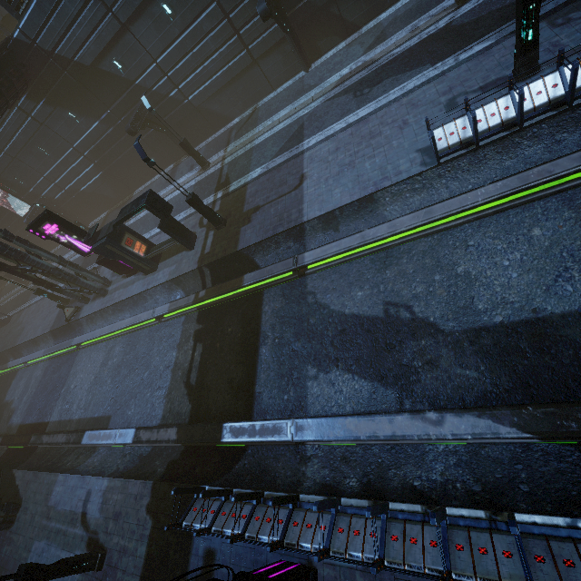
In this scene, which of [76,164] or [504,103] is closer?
[504,103]

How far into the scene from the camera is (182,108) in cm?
2297

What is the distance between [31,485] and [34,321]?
19.1 meters

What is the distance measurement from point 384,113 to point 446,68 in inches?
112

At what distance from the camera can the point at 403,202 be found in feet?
37.1

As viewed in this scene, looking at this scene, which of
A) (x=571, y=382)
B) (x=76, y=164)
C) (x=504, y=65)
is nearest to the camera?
(x=571, y=382)

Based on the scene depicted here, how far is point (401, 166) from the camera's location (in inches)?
444

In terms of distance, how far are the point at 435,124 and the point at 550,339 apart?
869cm

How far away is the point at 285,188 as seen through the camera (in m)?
15.0

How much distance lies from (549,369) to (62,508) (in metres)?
19.5

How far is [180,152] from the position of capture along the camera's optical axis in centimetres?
2652

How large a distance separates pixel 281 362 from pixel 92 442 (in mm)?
11457

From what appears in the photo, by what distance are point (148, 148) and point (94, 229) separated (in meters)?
13.1

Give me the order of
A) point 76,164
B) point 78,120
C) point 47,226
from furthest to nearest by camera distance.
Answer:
point 76,164, point 78,120, point 47,226

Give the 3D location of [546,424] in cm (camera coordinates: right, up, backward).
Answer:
(544, -284, -616)

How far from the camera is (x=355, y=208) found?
39.6 ft

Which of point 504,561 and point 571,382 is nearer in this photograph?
point 504,561

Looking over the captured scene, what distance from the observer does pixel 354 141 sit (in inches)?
538

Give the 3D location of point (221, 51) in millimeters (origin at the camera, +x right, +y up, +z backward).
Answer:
(-4714, 16237, -19719)

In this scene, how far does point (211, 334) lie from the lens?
14.7 meters

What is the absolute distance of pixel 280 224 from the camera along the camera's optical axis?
13.9 m

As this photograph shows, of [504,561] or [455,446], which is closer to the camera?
[504,561]

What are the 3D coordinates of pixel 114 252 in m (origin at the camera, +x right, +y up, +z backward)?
(-10.54, 2.26, -17.44)
